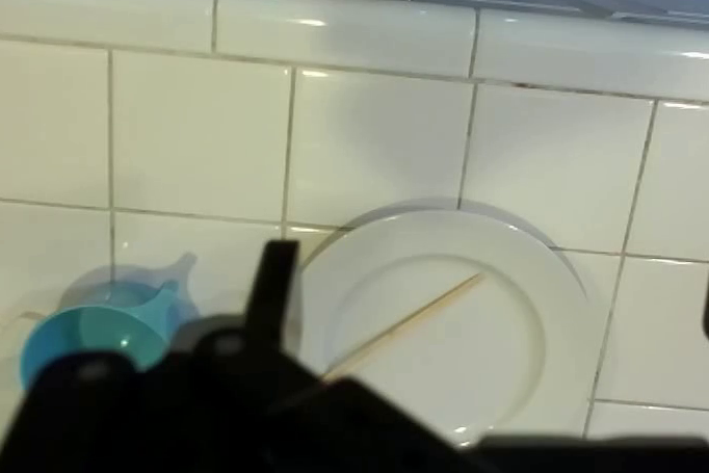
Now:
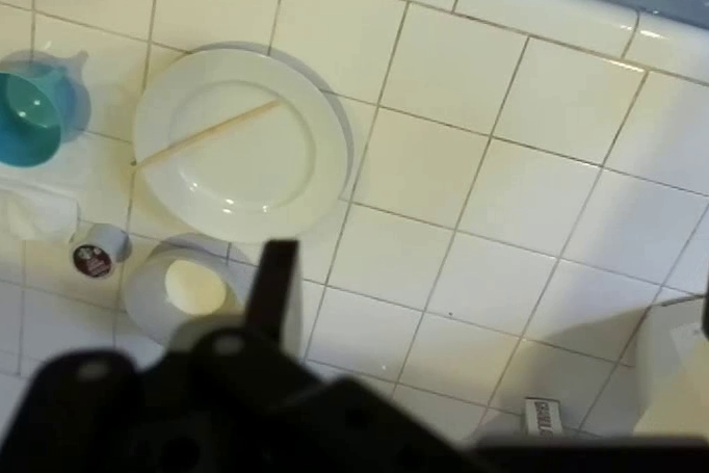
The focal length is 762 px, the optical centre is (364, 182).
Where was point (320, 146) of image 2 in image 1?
[551, 327]
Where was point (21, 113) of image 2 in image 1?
hidden
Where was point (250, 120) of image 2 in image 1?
[441, 308]
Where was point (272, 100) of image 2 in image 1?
[475, 273]
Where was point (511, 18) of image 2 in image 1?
out of view
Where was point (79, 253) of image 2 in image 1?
out of view
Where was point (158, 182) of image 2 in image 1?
hidden
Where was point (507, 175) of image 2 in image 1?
out of view
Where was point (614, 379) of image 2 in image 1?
out of view
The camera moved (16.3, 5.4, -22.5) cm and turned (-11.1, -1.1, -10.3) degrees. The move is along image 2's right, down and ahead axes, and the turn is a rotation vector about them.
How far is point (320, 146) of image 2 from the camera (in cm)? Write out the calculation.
In image 1: (551, 327)
Lens distortion: small
Corrected for the turn = (551, 327) rotated by (11.1, 1.1, 10.3) degrees = (547, 210)
Disparity in x = 547 - 320 = 227 px
Pixels from centre = 547 - 364 = 183 px
Depth = (focal length * move right - pixels from centre * move ahead) / disparity = (762 * 16.3 - 183 * (-22.5)) / 227 = (12420.6 - (-4117.5)) / 227 = 16538.1 / 227 = 72.9 cm
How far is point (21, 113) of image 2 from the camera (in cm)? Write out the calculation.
In image 1: hidden, so can't triangulate
Depth by eye: about 75.6 cm
